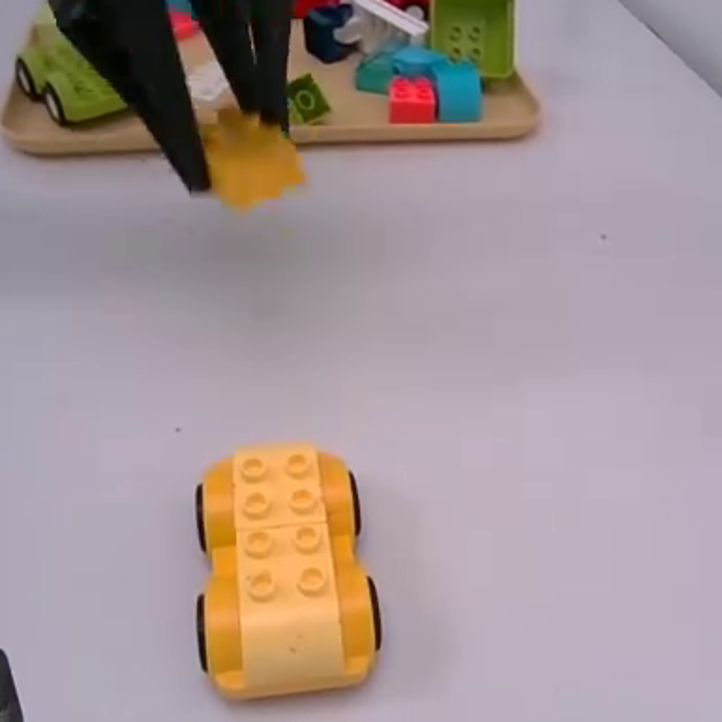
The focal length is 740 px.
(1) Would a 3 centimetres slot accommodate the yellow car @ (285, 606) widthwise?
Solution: No.
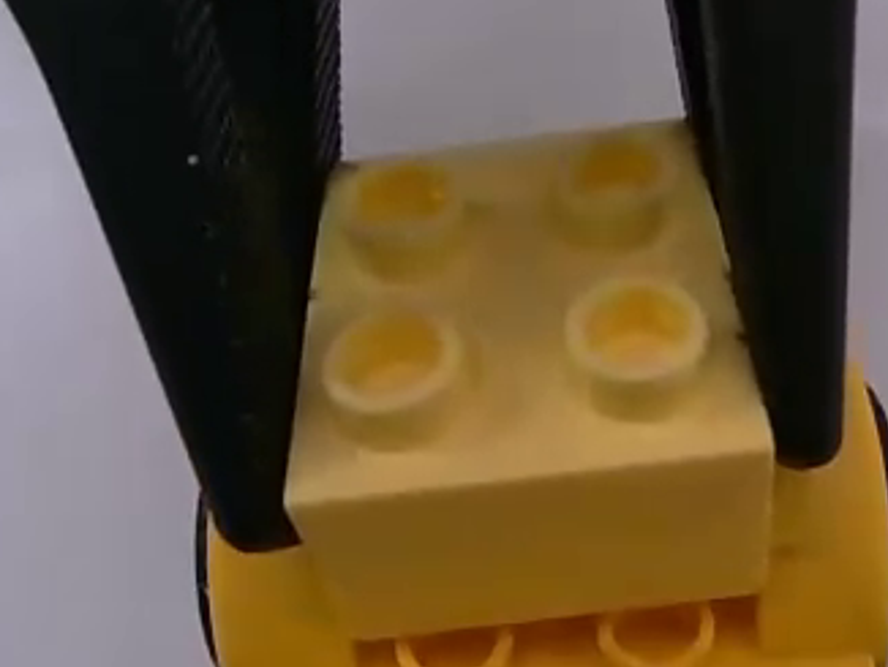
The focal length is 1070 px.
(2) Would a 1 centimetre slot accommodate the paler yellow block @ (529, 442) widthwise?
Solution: No.
